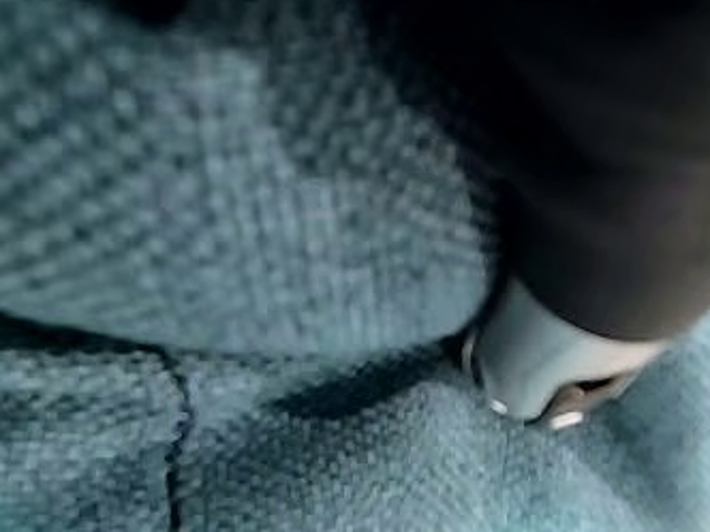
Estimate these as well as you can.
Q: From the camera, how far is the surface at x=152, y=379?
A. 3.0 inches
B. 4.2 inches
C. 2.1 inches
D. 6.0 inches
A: A
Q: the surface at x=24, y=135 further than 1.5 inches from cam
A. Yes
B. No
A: A
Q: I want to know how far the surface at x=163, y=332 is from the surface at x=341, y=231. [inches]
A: 0.9 inches
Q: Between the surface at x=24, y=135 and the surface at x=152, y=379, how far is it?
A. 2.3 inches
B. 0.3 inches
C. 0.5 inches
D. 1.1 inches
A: D
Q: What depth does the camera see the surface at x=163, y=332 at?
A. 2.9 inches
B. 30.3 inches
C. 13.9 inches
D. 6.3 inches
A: A
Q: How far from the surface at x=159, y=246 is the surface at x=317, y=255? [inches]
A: 0.6 inches
